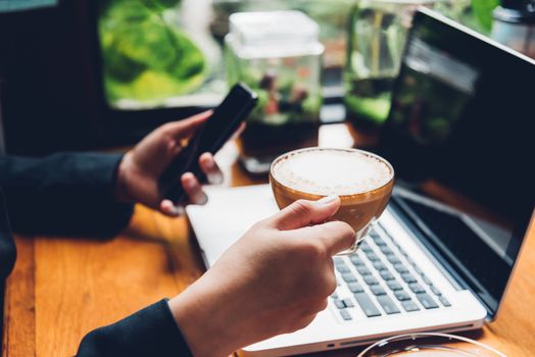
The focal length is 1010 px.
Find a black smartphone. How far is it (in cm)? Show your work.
Position in the image: (208, 140)
Edges: (163, 196), (249, 89)
Size in the image = √((249 − 163)² + (196 − 89)²) = 137 px
Actual size ≈ 13.0 cm
Depth = focal length × actual size ÷ size in the image = 1010 × 13.0 ÷ 137 = 95.8 cm
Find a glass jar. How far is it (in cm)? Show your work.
Position in the image: (276, 79)
Edges: (265, 170), (272, 11)
Size in the image = √((272 − 265)² + (170 − 11)²) = 159 px
Actual size ≈ 17.2 cm
Depth = focal length × actual size ÷ size in the image = 1010 × 17.2 ÷ 159 = 109.3 cm
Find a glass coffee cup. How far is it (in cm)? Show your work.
Position in the image: (338, 181)
Edges: (271, 166), (389, 197)
Size in the image = √((389 − 271)² + (197 − 166)²) = 122 px
Actual size ≈ 9.4 cm
Depth = focal length × actual size ÷ size in the image = 1010 × 9.4 ÷ 122 = 77.8 cm
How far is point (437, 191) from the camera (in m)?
0.92
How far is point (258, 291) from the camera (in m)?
0.73
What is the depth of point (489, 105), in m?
0.85
